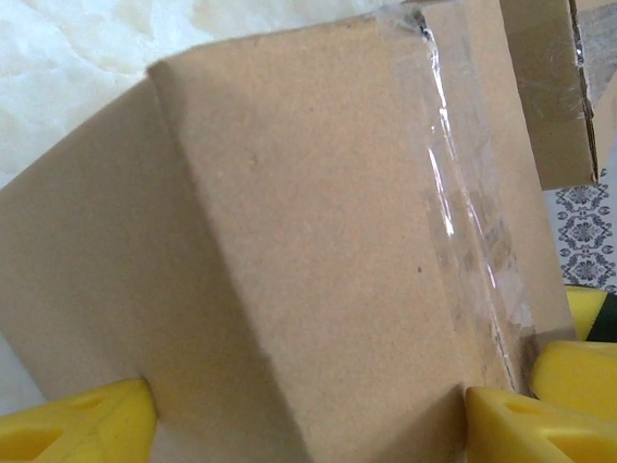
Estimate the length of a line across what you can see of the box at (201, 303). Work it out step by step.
Real span ≈ 19.3 cm
Edge pixels: (12, 344), (549, 230)
Span in pixels = √((549 - 12)² + (344 - 230)²) = 549 px
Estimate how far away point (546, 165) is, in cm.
24.5
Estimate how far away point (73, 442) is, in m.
0.065
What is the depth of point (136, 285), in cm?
7.8
